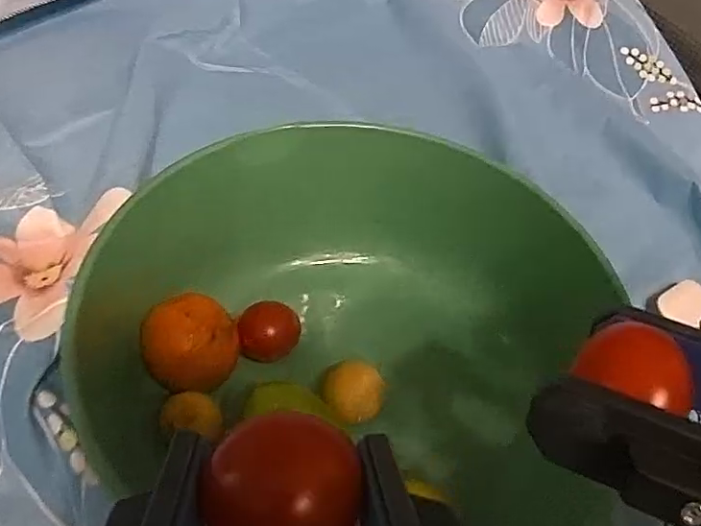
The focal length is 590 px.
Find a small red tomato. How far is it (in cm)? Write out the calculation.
Location: (270, 331)
Edge pixels: (263, 300), (276, 361)
Span in pixels = sqrt((276 - 263)^2 + (361 - 300)^2) = 62 px
True span: about 2.7 cm
Depth = focal length * true span / span in pixels = 590 * 2.7 / 62 = 25.7 cm
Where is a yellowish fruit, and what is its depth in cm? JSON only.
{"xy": [351, 389], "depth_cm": 23.5}
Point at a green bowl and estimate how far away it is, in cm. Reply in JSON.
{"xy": [345, 139], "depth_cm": 25.8}
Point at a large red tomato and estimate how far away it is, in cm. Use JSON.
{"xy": [282, 502], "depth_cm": 9.7}
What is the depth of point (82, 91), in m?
0.39
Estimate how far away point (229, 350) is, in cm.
24.2
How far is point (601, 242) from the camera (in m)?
0.34
